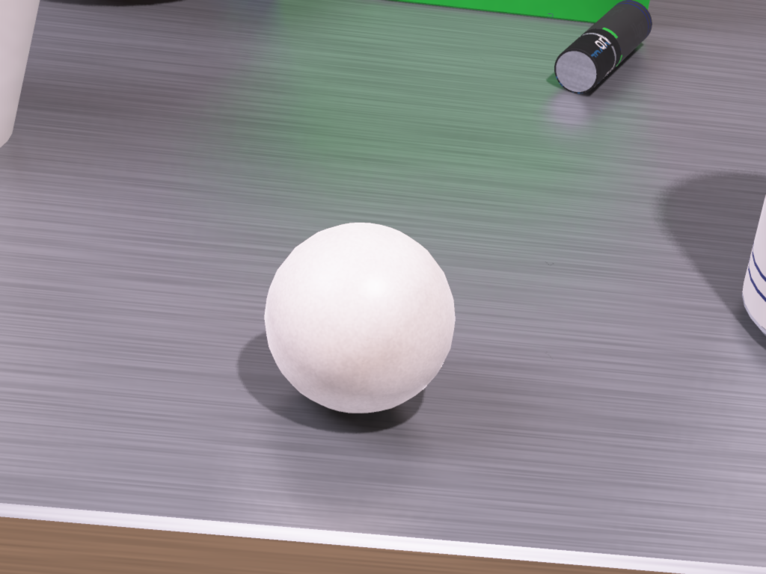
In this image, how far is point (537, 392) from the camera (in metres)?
0.553

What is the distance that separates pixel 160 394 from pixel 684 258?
0.164 meters

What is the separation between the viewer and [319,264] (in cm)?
51.3

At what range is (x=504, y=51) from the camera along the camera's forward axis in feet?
2.382

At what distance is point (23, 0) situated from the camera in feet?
1.958

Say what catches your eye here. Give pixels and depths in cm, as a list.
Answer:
- battery (603, 46): 70.7 cm

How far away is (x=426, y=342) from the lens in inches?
20.23

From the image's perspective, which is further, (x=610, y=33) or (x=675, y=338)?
(x=610, y=33)

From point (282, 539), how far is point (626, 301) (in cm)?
14.4

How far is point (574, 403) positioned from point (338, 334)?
0.072m

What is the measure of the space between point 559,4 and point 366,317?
0.887 feet

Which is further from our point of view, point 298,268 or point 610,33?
point 610,33

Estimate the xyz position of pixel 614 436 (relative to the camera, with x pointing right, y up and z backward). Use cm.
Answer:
(5.3, -3.4, -54.1)

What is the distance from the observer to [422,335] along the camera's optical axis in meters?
0.512

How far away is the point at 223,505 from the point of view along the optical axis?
1.624 feet

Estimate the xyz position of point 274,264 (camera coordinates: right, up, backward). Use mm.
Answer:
(-27, 6, -588)

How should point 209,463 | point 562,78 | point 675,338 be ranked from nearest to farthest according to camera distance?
1. point 209,463
2. point 675,338
3. point 562,78

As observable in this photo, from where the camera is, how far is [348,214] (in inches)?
24.32
